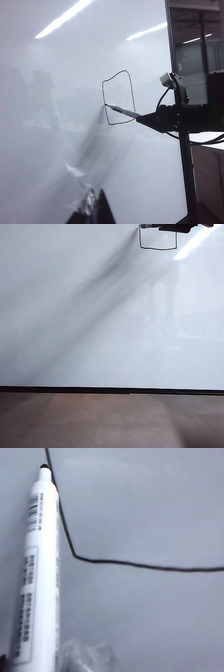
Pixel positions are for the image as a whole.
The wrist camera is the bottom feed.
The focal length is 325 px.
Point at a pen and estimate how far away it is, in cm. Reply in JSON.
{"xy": [35, 580], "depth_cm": 10.7}
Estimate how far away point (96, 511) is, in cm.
17.0
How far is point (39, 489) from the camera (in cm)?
14.5
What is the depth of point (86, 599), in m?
0.194
